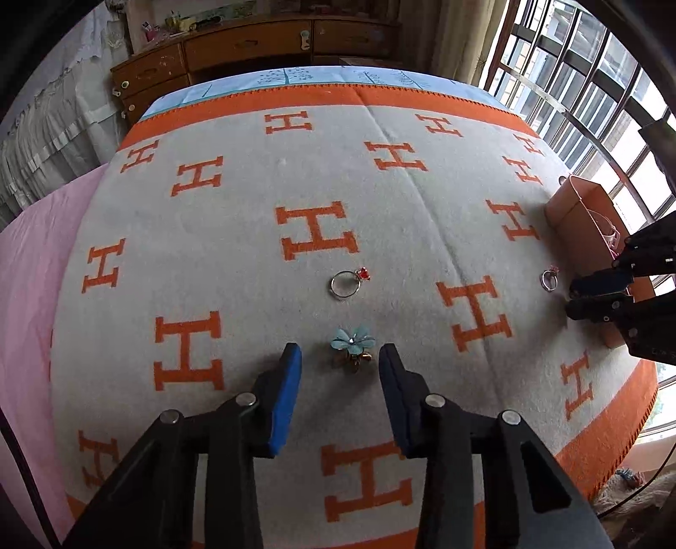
Estimate depth: the red stone at pixel (347,284).
About 14.8 centimeters from the camera.
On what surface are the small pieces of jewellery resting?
They are resting on a light grey cloth with an orange border and orange letter H patterns.
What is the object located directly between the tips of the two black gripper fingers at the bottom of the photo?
A blue flower-shaped ornament
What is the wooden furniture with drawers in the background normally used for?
It is normally used for storing belongings in its drawers and placing items on top.
If I'm looking through this camera, how far away is the point at (551,250)?
Somewhere near 17.6 centimeters.
